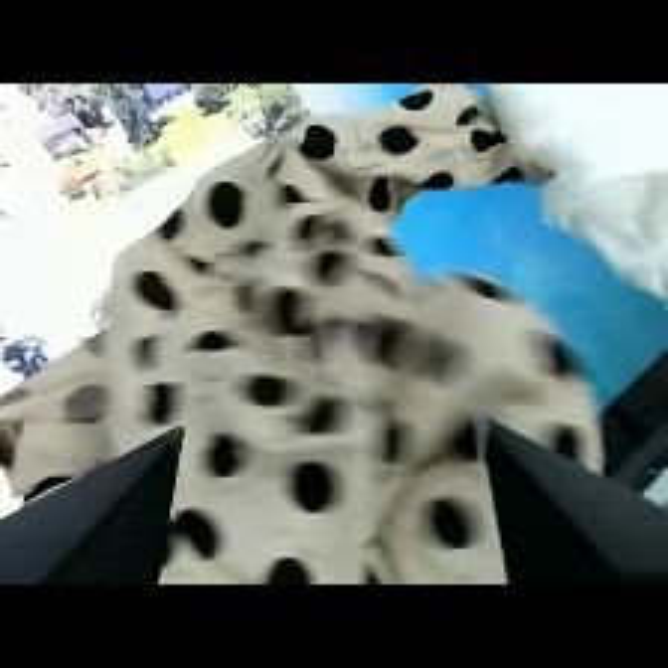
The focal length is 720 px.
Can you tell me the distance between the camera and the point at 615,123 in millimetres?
456

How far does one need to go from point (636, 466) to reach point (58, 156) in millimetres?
394

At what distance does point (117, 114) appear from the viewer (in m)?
0.404

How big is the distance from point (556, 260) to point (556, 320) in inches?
1.50

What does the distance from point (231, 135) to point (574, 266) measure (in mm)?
226

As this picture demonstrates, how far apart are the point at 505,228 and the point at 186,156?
0.198 m

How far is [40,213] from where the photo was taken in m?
0.384

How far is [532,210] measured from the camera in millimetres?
452

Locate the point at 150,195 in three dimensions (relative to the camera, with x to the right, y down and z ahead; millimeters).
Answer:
(-89, -83, 397)

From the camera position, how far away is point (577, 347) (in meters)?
0.442

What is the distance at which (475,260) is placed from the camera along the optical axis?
43.7 cm

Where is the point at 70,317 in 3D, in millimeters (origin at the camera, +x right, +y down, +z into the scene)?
(-126, -14, 374)

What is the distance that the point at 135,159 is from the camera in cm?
40.1

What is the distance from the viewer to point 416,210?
43.2 centimetres

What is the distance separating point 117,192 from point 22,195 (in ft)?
0.163

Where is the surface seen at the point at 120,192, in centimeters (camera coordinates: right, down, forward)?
(-10.5, -8.4, 39.5)

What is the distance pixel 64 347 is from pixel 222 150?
0.143 meters

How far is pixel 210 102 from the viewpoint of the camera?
0.417 m
